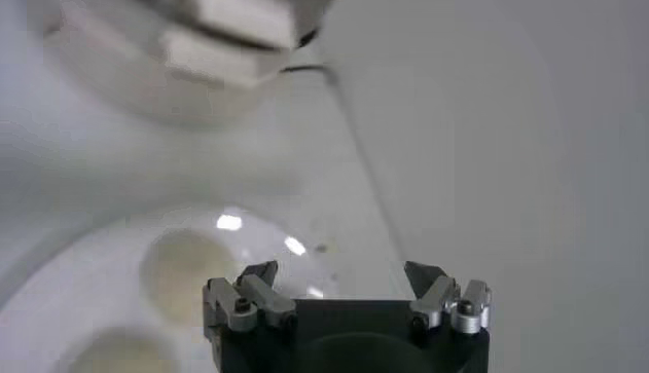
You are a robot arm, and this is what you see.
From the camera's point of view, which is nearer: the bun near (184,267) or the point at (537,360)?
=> bun near (184,267)
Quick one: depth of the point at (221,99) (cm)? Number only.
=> 42.7
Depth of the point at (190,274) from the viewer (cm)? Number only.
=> 31.4
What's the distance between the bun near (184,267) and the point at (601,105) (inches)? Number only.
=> 17.6
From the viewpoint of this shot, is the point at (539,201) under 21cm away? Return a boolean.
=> False
